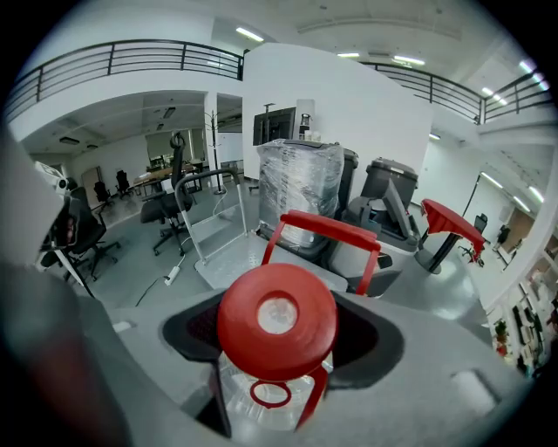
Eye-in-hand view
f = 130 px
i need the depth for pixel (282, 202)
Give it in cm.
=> 106.1 cm
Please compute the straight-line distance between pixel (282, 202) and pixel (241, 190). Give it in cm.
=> 36.3 cm
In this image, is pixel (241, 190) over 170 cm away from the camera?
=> no
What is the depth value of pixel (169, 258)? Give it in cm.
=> 117.9 cm
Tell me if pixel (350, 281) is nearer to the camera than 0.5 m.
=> no
